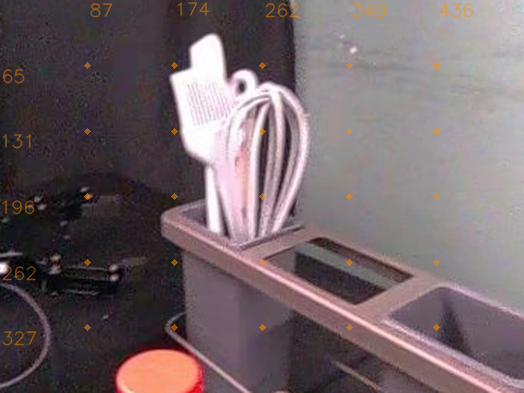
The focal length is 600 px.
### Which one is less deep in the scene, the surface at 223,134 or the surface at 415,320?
the surface at 415,320

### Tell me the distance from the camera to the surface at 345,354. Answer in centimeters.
51.0 centimeters

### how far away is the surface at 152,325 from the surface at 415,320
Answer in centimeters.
32.0 centimeters

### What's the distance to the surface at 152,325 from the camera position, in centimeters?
53.6 centimeters

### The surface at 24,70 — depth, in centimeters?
81.4 centimeters

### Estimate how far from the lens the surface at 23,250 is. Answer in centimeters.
41.7 centimeters

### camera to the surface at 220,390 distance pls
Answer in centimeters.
37.2 centimeters

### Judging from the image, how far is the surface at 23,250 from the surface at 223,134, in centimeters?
19.2 centimeters

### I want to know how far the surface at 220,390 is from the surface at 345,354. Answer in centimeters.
16.9 centimeters

